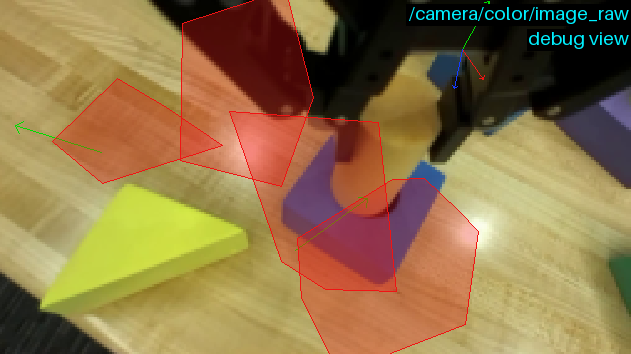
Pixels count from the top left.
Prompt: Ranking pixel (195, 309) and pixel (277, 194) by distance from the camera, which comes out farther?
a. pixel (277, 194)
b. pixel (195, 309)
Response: a

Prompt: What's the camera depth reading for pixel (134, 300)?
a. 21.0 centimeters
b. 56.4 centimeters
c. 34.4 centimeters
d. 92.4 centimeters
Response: a

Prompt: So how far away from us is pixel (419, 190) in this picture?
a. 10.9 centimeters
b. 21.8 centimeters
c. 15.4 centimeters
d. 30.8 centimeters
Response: b

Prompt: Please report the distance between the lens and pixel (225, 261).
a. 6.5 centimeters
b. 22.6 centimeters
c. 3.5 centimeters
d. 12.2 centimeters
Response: b

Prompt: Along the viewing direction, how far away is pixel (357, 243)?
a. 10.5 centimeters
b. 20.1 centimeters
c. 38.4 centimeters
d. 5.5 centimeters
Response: b

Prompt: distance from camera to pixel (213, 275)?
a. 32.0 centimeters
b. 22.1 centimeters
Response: b

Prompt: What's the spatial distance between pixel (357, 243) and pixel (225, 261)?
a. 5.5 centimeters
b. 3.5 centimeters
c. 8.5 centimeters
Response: c

